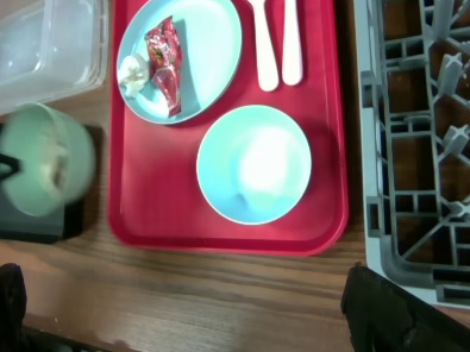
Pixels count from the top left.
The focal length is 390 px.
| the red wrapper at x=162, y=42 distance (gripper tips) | 44.6 cm |
